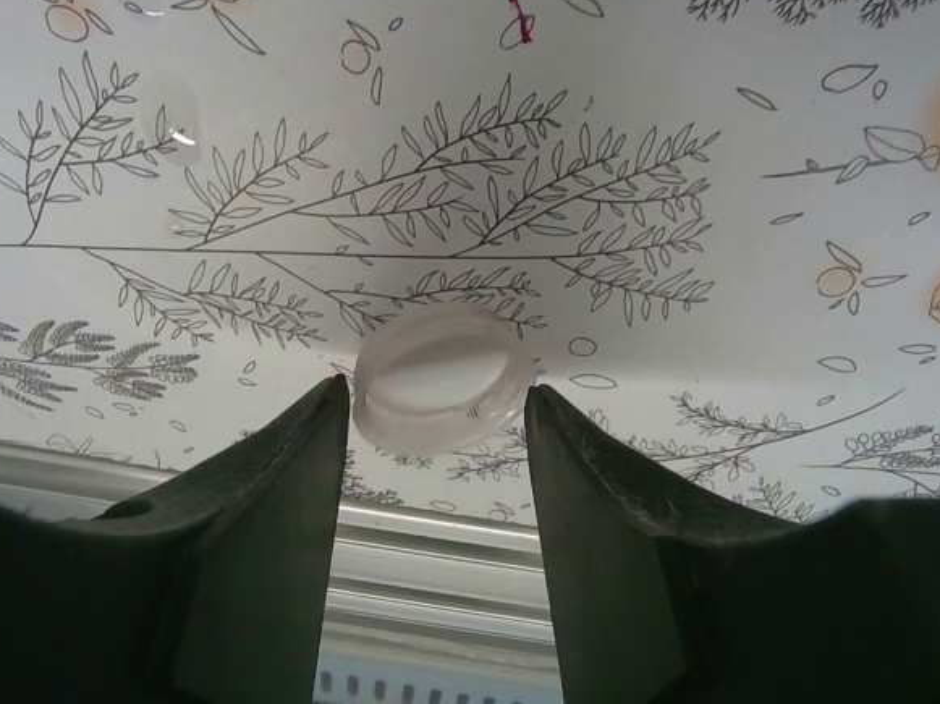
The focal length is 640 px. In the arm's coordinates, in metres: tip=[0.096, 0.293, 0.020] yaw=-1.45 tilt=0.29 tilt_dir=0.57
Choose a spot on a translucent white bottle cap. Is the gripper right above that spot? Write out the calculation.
Translucent white bottle cap: at (445, 376)
Where the gripper would land: (442, 365)
Error right in the image ≈ 0.002 m
Error up in the image ≈ -0.003 m
Image right, in the arm's axes = (cos(yaw), sin(yaw)) = (cos(-1.45), sin(-1.45)) = (0.121, -0.993)
Image up, in the arm's axes = (-sin(yaw), cos(yaw)) = (0.993, 0.121)
Move = error right × image right + error up × image up = 0.002 × (0.121, -0.993) + (-0.003) × (0.993, 0.121) = (-0.003, -0.002) m
Goal = tip + move = (0.096, 0.293) + (-0.003, -0.002) = (0.093, 0.291) m
Length of the move = √((-0.003)² + (-0.002)²) = 0.004 m
Lined up (within 0.02 m)? 0.004 < 0.02, so yes
